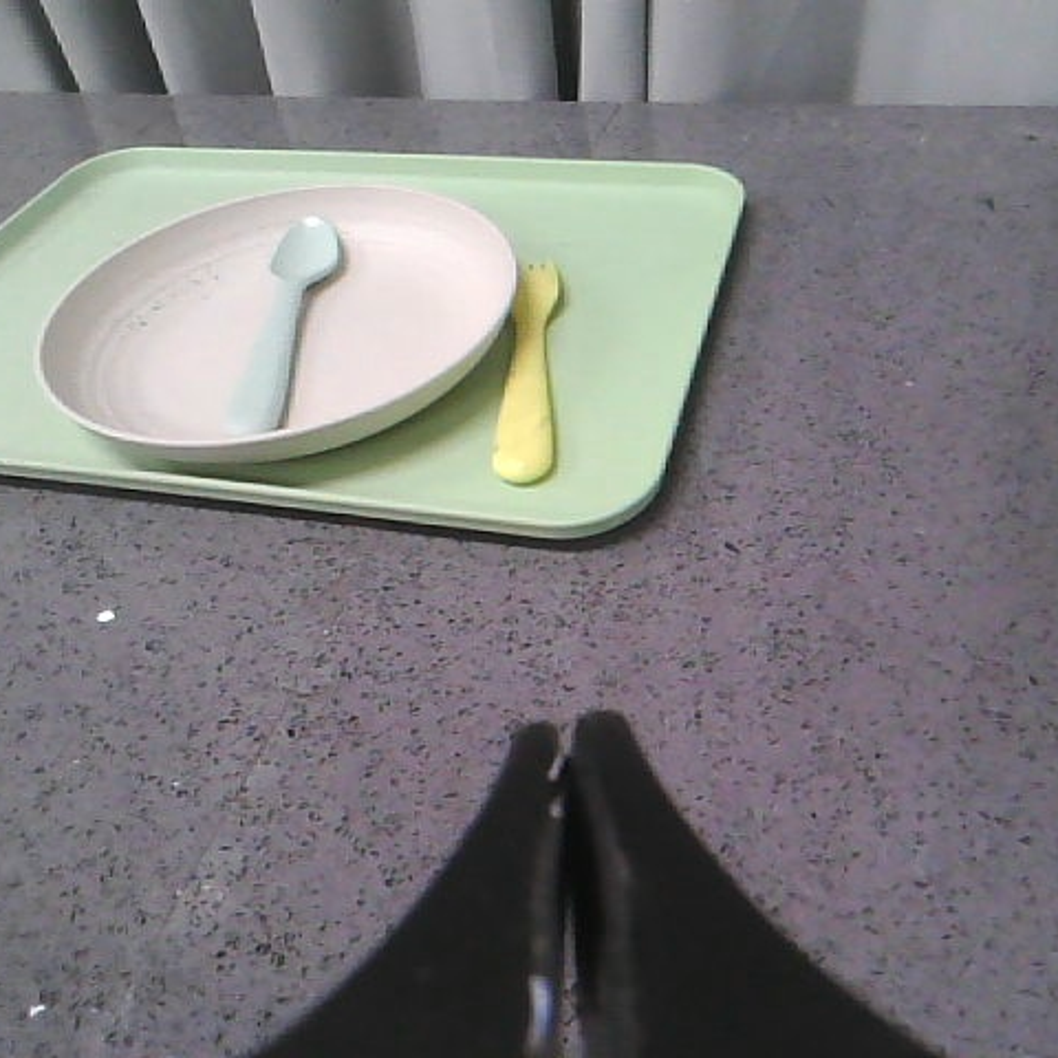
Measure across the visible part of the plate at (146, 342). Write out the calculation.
True size ~ 19.1 cm
Edge pixels: (37, 371), (514, 282)
Size in pixels = sqrt((514 - 37)**2 + (371 - 282)**2) = 485 px
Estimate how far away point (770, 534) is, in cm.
36.5
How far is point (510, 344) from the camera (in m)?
0.46
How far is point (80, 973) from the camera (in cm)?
27.3
